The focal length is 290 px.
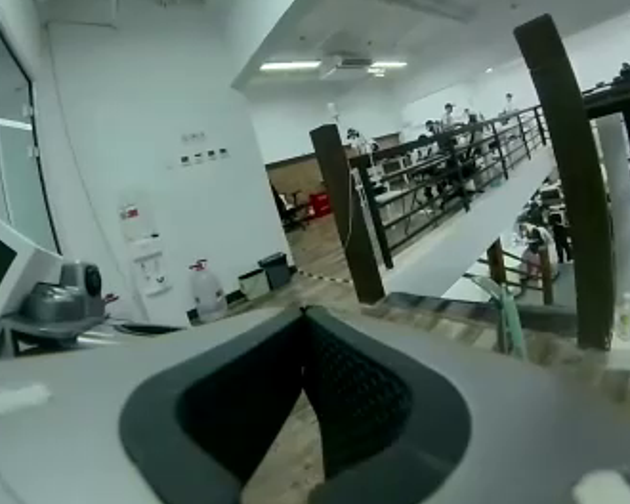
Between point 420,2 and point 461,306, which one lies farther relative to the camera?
point 420,2

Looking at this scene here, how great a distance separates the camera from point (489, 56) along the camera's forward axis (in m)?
4.623

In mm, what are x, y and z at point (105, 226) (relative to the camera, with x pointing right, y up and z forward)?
(-1806, 132, 2204)

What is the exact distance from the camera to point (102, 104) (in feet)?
6.676

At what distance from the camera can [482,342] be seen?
1.356m

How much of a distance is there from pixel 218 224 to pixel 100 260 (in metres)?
1.126

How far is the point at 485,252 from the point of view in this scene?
10.985 ft

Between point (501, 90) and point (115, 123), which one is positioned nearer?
point (115, 123)

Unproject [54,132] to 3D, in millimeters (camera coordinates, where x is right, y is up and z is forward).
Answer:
(-2244, 863, 1806)

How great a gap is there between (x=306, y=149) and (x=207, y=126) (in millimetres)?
3334

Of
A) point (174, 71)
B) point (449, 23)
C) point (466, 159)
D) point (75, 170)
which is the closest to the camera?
point (75, 170)

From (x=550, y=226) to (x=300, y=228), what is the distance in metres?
5.218

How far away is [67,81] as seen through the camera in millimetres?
1817

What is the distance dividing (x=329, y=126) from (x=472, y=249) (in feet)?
6.469

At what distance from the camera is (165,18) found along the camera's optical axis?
2.178 m

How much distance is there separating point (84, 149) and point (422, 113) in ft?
23.086

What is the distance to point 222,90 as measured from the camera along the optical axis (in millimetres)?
2654

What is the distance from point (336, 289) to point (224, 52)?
2.751 m

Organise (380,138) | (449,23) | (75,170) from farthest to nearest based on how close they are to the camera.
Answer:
(380,138) → (449,23) → (75,170)

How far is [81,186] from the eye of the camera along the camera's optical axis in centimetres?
204.4

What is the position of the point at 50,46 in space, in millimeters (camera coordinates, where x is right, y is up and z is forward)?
(-2522, 1713, 1639)

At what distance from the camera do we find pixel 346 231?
6.625ft

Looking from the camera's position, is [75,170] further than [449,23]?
No
